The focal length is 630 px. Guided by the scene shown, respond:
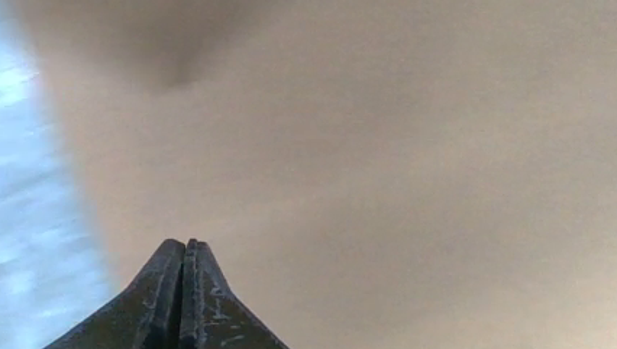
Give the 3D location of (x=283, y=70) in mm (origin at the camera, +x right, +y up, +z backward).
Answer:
(-8, 30, -181)

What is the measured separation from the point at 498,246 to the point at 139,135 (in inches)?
5.93

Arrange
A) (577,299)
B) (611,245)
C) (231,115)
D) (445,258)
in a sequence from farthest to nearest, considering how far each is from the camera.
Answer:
(577,299) → (611,245) → (445,258) → (231,115)

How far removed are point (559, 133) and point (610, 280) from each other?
0.101 metres

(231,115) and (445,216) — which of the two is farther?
(445,216)

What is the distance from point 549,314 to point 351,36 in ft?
0.604

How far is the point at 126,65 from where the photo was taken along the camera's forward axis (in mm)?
166

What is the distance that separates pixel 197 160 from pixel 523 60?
0.343 ft

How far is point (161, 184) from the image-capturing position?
0.640 ft

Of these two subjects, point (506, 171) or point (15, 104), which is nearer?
point (15, 104)

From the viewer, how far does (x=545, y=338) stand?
12.31 inches

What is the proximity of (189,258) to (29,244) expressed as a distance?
0.099m

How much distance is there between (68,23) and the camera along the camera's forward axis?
0.154 meters

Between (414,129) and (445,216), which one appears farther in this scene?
(445,216)

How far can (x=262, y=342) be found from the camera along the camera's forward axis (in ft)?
0.279

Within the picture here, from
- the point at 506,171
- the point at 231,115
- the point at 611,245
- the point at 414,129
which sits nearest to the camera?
the point at 231,115

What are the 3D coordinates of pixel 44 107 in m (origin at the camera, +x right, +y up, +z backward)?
(-0.074, 0.019, -0.167)

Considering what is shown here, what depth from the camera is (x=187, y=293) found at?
10.3cm

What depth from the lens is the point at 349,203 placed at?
221mm

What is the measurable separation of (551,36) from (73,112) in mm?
144

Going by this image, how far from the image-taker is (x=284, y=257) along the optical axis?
0.751 feet

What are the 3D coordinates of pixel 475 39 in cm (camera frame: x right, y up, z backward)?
(4.8, 4.0, -19.3)

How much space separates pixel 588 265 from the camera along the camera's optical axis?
0.283 metres
